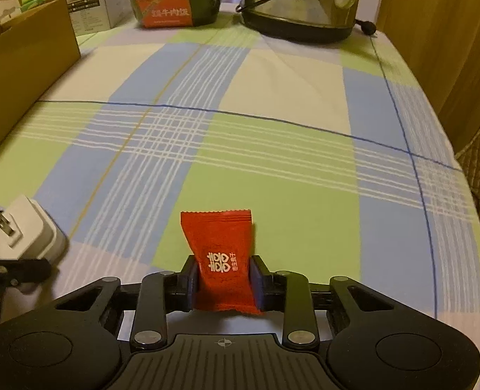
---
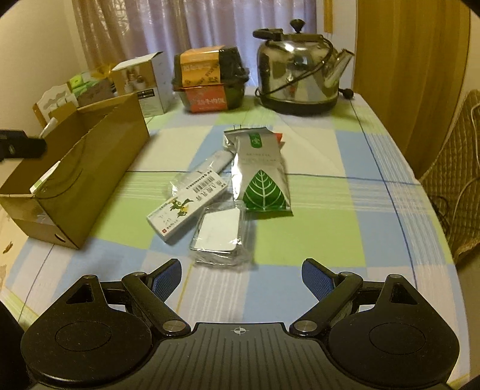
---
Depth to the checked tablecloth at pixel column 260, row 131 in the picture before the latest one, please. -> 248 millimetres.
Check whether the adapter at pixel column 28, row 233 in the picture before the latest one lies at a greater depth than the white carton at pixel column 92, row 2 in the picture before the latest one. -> no
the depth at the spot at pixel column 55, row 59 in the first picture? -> It's 301 millimetres away.
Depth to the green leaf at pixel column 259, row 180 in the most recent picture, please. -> 318 millimetres from the camera.
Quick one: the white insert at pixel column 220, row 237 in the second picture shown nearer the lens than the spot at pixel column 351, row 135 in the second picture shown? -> yes
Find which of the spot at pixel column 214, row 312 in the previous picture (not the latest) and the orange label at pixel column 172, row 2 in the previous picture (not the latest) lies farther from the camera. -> The orange label at pixel column 172, row 2 in the previous picture (not the latest) is further.
